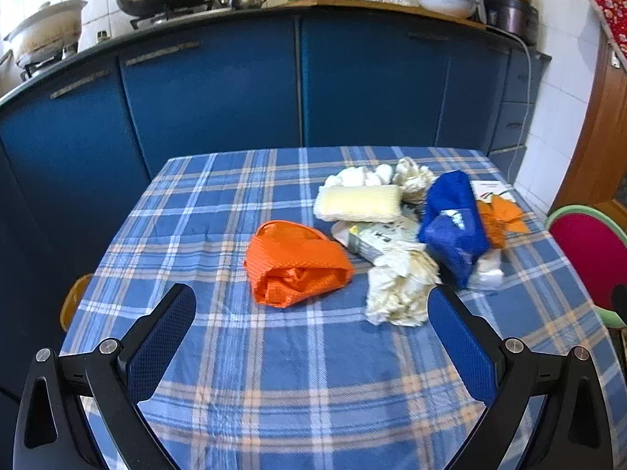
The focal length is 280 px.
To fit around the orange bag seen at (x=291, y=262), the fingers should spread 3 in.
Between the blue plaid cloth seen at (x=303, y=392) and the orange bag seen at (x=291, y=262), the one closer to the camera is the blue plaid cloth.
